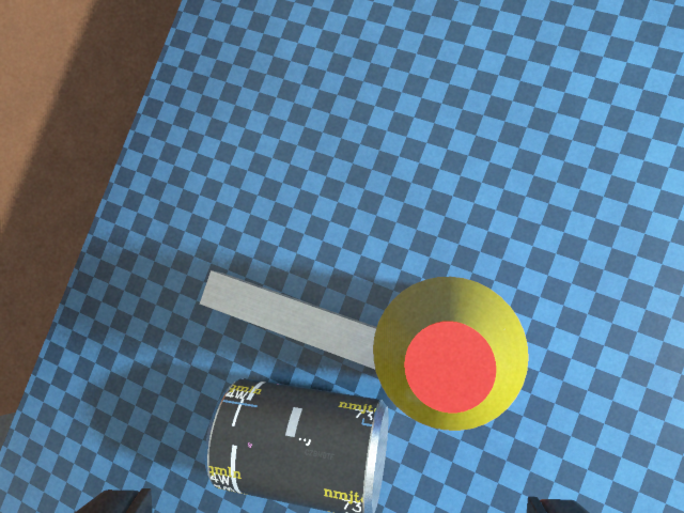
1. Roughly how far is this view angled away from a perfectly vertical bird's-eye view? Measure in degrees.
13 degrees
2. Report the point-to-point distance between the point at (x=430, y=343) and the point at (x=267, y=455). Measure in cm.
18 cm
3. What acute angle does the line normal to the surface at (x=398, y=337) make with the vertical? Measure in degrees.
62 degrees
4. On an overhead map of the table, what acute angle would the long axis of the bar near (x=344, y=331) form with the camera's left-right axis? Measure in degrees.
19 degrees
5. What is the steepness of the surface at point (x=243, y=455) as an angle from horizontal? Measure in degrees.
4 degrees
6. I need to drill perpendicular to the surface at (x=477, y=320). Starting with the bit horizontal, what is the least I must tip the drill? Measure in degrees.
28 degrees
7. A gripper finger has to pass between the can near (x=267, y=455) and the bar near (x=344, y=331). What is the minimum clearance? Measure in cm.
2 cm
